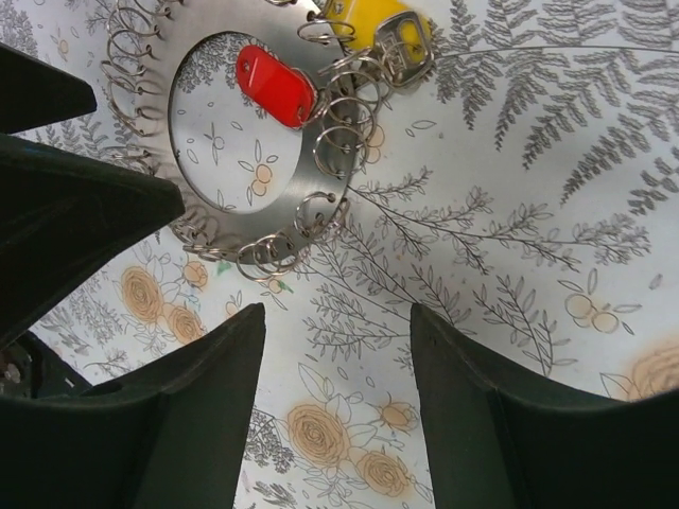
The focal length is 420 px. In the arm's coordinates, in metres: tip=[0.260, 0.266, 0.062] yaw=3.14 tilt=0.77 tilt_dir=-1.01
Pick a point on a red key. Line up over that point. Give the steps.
Red key: at (274, 85)
Spot straight below the gripper: (385, 279)
Error right in the image: about -0.051 m
Error up in the image: about 0.085 m
Image right, in the arm's axes = (cos(yaw), sin(yaw)) = (cos(3.14), sin(3.14)) = (-1.000, 0.002)
Image up, in the arm's axes = (-sin(yaw), cos(yaw)) = (-0.002, -1.000)
Move = error right * image right + error up * image up = -0.051 * (-1.000, 0.002) + 0.085 * (-0.002, -1.000) = (0.051, -0.085) m
Goal = tip + move = (0.260, 0.266) + (0.051, -0.085) = (0.311, 0.181) m
Length of the move = sqrt(0.051^2 + (-0.085)^2) = 0.099 m
Already lined up (within 0.02 m)? 0.099 >= 0.02, so no
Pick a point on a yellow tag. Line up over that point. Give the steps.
Yellow tag: at (364, 15)
Spot straight below the gripper: (385, 279)
Error right in the image: about -0.009 m
Error up in the image: about 0.109 m
Image right, in the arm's axes = (cos(yaw), sin(yaw)) = (cos(3.14), sin(3.14)) = (-1.000, 0.002)
Image up, in the arm's axes = (-sin(yaw), cos(yaw)) = (-0.002, -1.000)
Move = error right * image right + error up * image up = -0.009 * (-1.000, 0.002) + 0.109 * (-0.002, -1.000) = (0.009, -0.109) m
Goal = tip + move = (0.260, 0.266) + (0.009, -0.109) = (0.269, 0.157) m
Length of the move = sqrt(0.009^2 + (-0.109)^2) = 0.109 m
Already lined up (within 0.02 m)? 0.109 >= 0.02, so no
